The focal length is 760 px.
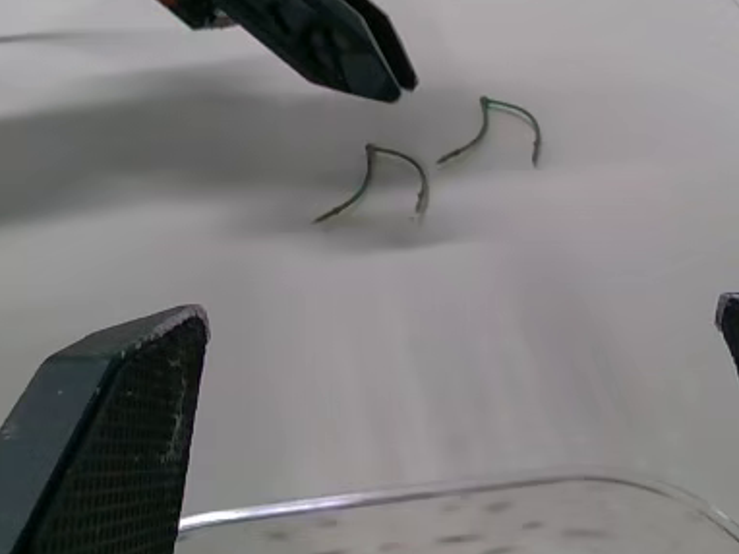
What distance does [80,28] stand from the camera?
0.387 metres

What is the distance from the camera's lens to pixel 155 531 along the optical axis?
8.1 centimetres

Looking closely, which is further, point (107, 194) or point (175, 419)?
point (107, 194)

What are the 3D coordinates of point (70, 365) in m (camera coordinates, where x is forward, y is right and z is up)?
(0.076, -0.030, -0.009)

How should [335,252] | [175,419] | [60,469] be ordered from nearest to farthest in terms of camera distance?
[60,469] < [175,419] < [335,252]

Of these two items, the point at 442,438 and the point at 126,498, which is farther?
the point at 442,438

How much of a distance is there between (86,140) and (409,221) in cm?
14.9

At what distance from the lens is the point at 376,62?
0.869ft

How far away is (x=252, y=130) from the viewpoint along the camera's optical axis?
1.095 ft

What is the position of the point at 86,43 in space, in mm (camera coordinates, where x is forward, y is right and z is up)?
(378, -141, 116)

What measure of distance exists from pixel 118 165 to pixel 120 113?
34mm

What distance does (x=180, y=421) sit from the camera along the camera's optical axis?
0.093 metres

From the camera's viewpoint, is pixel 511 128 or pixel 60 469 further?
pixel 511 128

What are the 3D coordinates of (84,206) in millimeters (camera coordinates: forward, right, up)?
(311, -116, 29)

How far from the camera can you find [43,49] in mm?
378

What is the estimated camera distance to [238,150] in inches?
12.84

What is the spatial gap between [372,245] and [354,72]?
0.065 metres

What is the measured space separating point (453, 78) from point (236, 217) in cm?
12.6

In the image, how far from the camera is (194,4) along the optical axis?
0.274 meters

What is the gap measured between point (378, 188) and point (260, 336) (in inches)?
3.23

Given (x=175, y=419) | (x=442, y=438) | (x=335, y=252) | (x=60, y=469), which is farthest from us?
(x=335, y=252)

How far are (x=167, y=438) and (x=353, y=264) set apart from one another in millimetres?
203

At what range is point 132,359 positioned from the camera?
7.8 centimetres
